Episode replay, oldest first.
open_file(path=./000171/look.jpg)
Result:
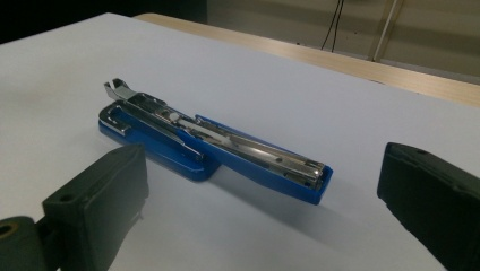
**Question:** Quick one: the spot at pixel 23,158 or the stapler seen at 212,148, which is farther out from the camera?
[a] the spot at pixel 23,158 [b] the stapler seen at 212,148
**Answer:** a

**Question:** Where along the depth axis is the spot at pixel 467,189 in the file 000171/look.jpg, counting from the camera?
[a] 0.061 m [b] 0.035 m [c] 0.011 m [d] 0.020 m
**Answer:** a

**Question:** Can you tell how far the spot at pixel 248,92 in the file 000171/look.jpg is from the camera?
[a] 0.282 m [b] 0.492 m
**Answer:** a

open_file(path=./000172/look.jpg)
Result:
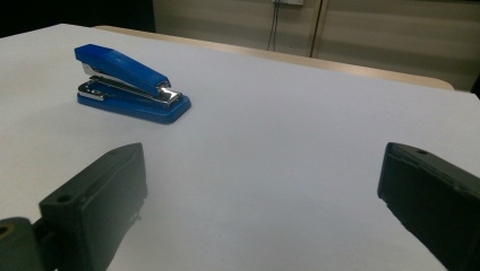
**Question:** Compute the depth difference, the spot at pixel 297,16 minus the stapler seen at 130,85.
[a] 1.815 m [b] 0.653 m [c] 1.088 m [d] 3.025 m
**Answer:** c

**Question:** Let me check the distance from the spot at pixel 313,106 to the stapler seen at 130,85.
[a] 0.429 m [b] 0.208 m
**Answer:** b

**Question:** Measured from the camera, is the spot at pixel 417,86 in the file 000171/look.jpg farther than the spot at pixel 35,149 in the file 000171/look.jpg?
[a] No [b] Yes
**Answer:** b

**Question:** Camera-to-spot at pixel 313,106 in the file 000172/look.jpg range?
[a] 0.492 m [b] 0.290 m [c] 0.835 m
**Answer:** b

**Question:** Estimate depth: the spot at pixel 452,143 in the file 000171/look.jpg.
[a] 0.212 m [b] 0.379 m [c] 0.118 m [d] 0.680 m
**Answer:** a

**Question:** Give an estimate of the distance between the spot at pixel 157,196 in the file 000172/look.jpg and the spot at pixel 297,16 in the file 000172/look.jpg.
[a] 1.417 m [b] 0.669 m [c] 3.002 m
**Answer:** a

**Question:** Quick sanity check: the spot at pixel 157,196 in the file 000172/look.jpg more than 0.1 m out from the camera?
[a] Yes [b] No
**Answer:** a

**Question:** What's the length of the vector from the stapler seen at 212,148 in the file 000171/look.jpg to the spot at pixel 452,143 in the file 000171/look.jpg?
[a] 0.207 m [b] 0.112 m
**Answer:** a

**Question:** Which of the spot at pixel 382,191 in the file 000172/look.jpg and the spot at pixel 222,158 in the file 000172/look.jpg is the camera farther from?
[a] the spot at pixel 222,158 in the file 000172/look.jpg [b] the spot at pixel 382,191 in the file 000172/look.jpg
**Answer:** a

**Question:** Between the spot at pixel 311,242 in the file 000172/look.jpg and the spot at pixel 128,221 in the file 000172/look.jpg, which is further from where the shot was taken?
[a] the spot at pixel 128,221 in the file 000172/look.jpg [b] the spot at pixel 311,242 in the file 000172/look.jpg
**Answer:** b

